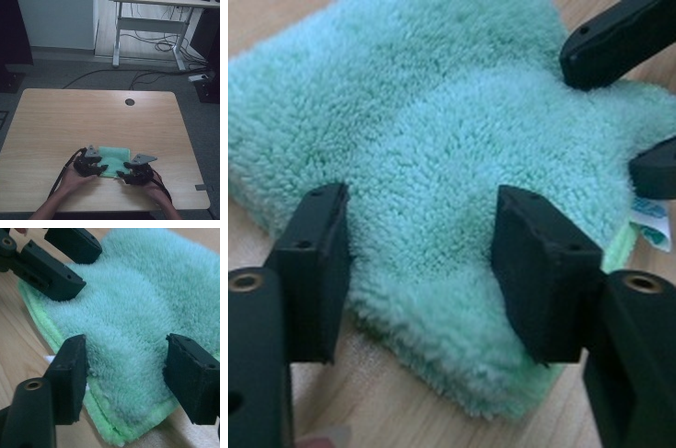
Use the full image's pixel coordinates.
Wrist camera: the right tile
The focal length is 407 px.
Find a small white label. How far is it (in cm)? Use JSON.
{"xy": [650, 224], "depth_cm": 11.8}
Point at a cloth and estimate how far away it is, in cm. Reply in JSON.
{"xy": [440, 120], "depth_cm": 11.1}
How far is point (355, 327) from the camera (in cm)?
10.7
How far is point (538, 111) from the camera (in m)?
0.119
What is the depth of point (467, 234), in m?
0.099
